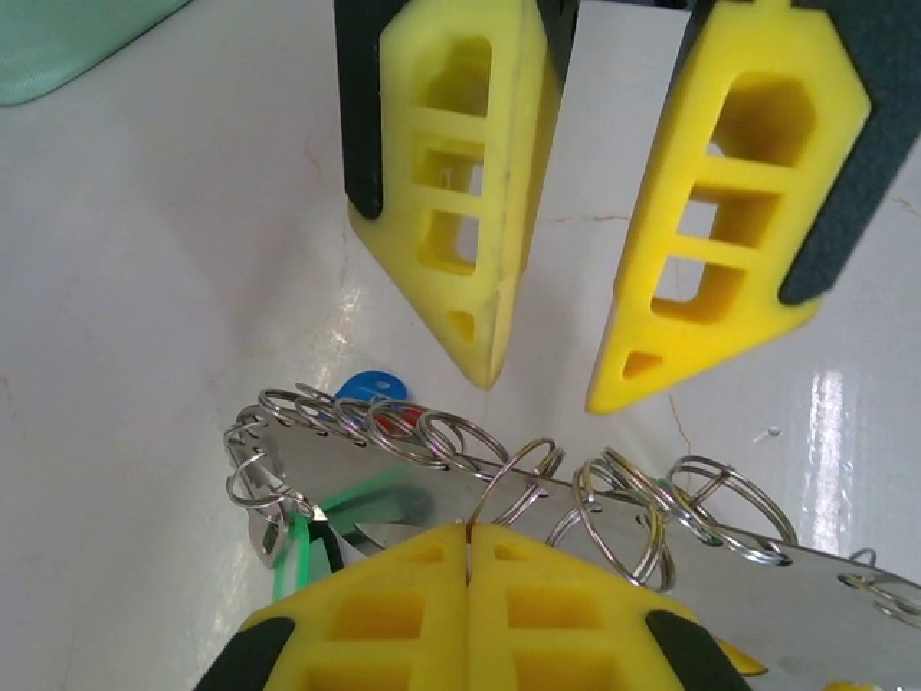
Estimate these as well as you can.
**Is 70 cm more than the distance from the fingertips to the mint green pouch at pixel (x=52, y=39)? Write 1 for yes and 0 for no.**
1

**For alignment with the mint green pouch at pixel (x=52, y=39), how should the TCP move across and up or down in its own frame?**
23.0 cm left, 9.0 cm up

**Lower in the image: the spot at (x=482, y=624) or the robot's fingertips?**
the spot at (x=482, y=624)

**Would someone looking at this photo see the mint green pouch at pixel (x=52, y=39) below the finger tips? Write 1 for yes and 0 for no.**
0

